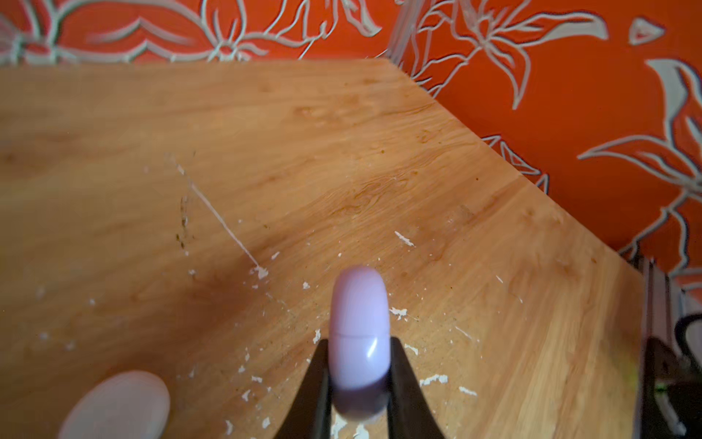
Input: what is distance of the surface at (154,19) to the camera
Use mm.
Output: ~363 millimeters
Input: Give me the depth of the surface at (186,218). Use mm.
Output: ~245 millimeters
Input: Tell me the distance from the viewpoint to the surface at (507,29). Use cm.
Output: ~52.8 centimeters
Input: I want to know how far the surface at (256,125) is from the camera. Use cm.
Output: ~35.6 centimeters
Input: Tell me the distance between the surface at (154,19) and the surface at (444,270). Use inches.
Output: ~20.9 inches
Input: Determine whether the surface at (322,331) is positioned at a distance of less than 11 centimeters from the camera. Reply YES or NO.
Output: NO
